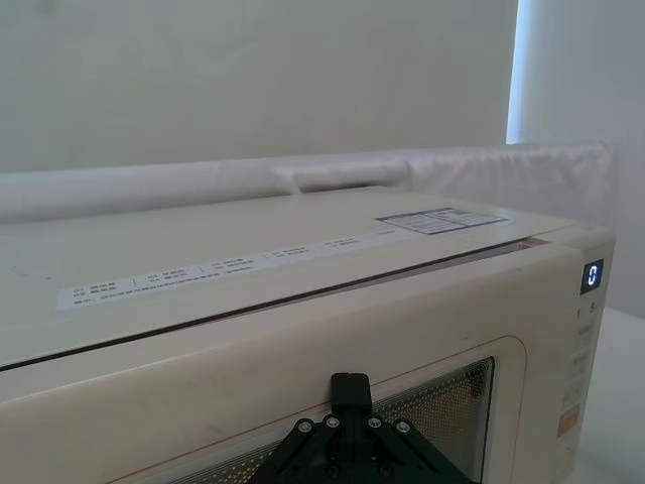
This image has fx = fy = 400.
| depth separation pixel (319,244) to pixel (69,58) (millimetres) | 163 |
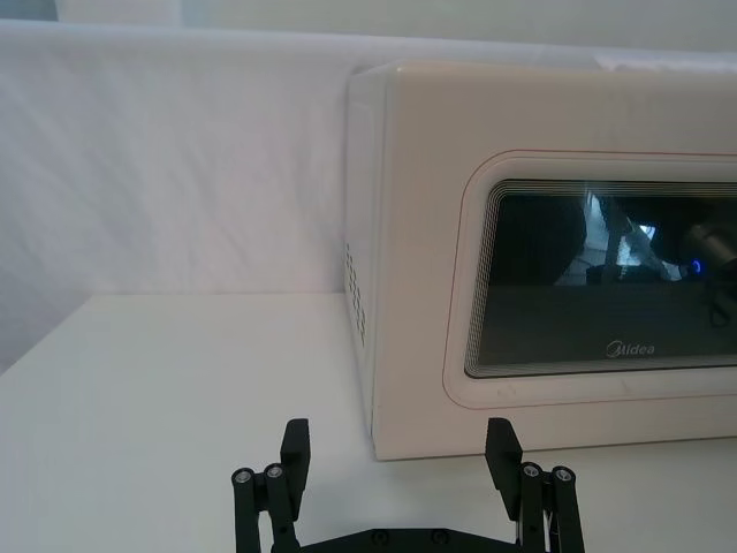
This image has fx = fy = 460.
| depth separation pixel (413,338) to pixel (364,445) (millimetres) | 81 |
